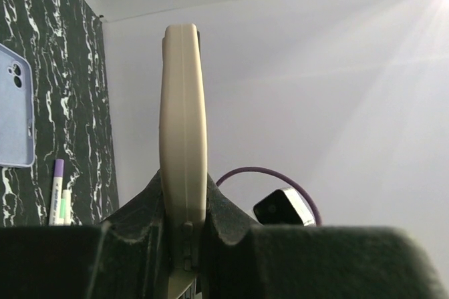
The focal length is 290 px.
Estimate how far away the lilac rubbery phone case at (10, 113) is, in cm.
38.6
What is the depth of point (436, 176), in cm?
68.9
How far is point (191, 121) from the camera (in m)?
0.084
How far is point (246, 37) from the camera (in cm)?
78.8
